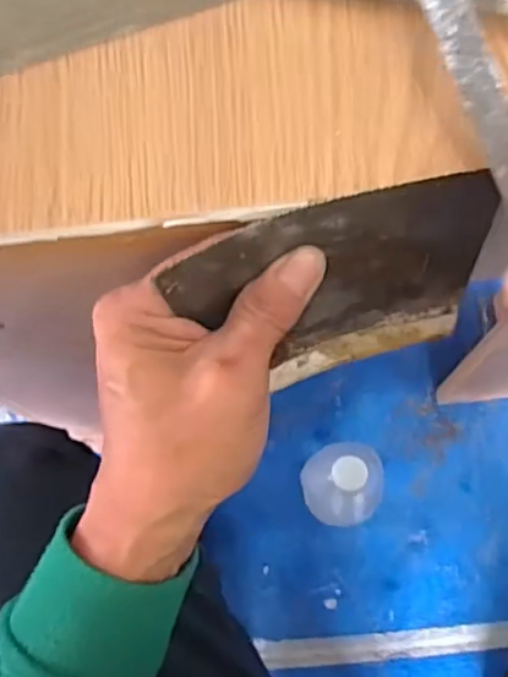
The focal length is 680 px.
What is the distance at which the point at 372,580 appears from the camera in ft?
2.640

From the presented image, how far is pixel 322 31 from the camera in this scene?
0.302 meters

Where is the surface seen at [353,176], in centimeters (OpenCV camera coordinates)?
(4.1, -6.5, 27.9)

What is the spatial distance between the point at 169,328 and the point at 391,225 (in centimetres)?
10.2

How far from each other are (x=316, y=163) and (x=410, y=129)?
4.3 centimetres

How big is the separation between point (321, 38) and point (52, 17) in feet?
0.382

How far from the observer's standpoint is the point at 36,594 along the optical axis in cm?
29.2

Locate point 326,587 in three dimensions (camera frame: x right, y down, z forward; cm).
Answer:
(8.9, 29.9, 81.0)

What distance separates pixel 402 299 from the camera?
1.069 feet

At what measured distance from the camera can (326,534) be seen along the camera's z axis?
2.692 feet

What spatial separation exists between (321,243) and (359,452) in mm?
400

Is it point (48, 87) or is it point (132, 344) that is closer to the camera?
point (132, 344)

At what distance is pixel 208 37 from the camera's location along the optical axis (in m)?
0.302

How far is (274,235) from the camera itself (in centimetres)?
27.8

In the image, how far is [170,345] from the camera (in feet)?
0.884

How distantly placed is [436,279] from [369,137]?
2.97 inches

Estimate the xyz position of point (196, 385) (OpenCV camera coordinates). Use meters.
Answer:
(-0.020, 0.018, 0.257)

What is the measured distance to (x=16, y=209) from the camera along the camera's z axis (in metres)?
0.281

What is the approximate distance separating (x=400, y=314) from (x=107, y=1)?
193 millimetres
